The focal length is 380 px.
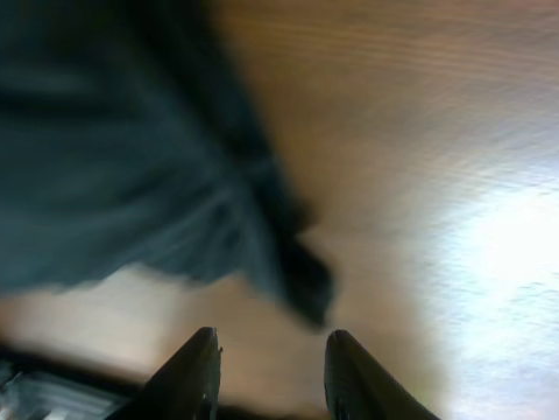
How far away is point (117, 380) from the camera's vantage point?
347 mm

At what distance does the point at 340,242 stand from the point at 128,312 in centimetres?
17.9

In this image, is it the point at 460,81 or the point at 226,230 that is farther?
the point at 226,230

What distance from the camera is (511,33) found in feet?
0.461

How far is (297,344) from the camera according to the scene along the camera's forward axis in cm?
26.2

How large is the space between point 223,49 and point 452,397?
0.258 metres

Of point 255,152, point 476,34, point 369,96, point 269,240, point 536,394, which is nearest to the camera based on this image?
point 476,34

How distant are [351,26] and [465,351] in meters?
0.197

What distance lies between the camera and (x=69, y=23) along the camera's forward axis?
175 millimetres

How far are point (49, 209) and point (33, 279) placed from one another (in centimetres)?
8.4

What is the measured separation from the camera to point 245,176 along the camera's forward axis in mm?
198

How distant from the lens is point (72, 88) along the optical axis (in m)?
0.193

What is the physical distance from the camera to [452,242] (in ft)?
0.631

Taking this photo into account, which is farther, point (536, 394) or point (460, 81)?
point (536, 394)

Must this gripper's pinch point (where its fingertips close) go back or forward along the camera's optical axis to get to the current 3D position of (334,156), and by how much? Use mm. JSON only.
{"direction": "forward", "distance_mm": 87}

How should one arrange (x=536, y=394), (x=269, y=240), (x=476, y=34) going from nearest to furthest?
1. (x=476, y=34)
2. (x=269, y=240)
3. (x=536, y=394)

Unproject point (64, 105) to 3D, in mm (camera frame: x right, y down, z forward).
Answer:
(-116, -56, 200)

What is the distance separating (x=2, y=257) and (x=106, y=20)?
0.216m

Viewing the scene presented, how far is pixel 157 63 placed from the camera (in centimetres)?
17.6

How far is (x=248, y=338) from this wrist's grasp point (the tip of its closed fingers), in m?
0.187

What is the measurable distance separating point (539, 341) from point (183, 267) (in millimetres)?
215

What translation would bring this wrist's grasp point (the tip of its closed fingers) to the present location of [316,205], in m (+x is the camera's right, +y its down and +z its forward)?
(0.021, -0.037, 0.104)

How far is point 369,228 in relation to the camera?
199mm

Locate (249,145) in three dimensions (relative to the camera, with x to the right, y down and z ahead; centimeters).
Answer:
(-1.5, -3.2, 18.8)

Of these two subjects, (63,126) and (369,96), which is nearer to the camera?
(369,96)

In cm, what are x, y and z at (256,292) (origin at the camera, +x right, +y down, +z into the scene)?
(-1.5, 5.3, 24.4)

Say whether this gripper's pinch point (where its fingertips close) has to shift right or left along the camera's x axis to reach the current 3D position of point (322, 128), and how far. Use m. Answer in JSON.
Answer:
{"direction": "right", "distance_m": 0.022}
